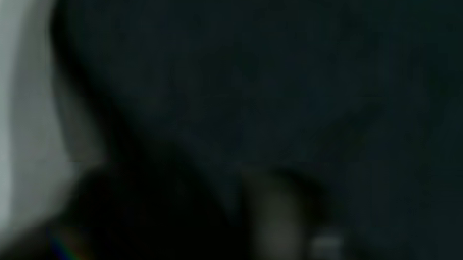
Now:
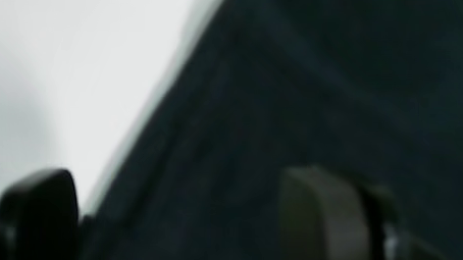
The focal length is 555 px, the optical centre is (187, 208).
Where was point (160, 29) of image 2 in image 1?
out of view
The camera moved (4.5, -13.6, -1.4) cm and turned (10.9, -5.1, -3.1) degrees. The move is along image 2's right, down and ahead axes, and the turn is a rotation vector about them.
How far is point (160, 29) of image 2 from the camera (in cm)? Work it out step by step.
In image 1: out of view, so can't triangulate
Depth by eye ~ 23.0 cm
